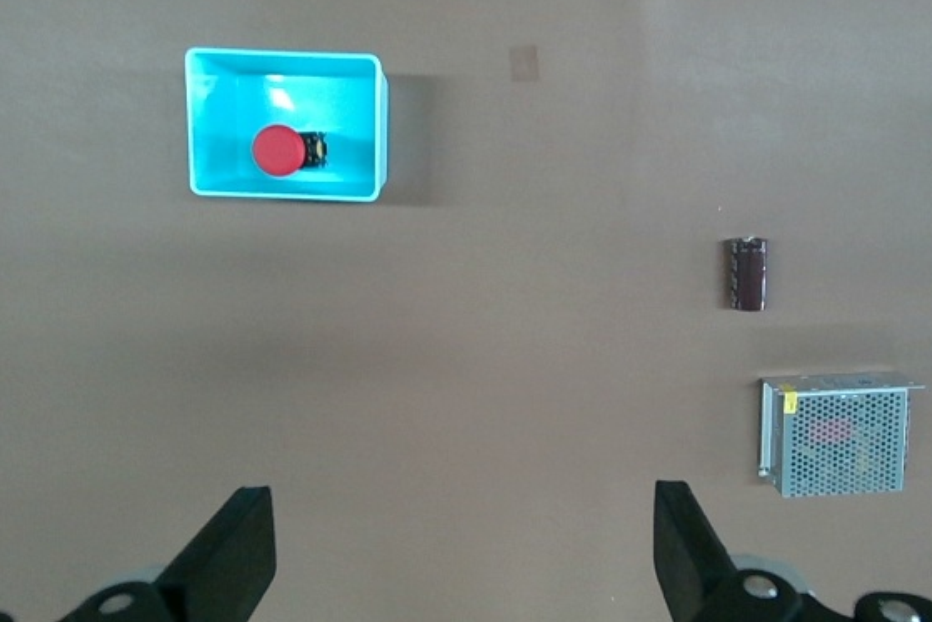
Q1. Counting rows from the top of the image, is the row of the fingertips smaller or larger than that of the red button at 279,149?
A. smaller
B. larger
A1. B

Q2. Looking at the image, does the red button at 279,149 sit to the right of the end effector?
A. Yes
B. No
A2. B

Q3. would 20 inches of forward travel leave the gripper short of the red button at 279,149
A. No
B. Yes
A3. A

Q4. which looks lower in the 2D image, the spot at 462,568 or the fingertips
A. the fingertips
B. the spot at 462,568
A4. B

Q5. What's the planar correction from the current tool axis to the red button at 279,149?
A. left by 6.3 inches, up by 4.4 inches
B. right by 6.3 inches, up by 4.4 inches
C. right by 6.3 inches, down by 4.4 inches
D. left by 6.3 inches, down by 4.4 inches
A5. A

